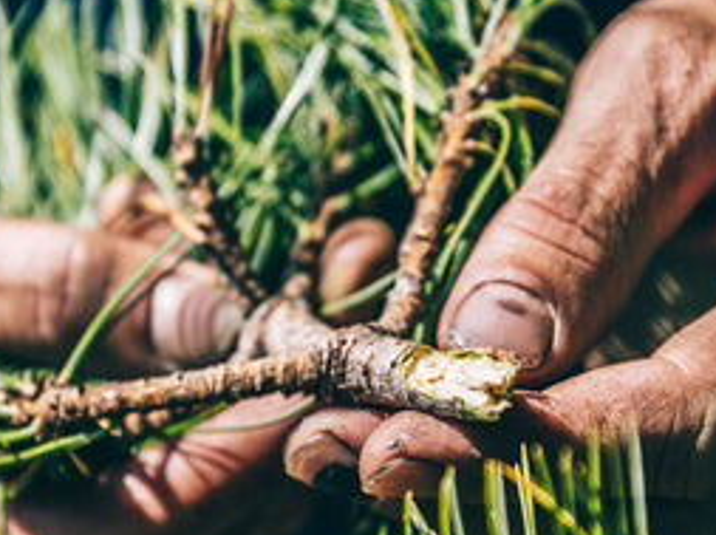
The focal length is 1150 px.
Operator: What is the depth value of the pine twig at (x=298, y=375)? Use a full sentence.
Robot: The photo places the pine twig at (x=298, y=375) at a depth of 6.9 in.
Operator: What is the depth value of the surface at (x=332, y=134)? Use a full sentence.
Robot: The photo places the surface at (x=332, y=134) at a depth of 8.8 in.
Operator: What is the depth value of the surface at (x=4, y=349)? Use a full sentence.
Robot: The photo places the surface at (x=4, y=349) at a depth of 8.6 in.
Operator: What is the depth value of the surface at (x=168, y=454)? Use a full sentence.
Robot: The photo places the surface at (x=168, y=454) at a depth of 8.3 in.
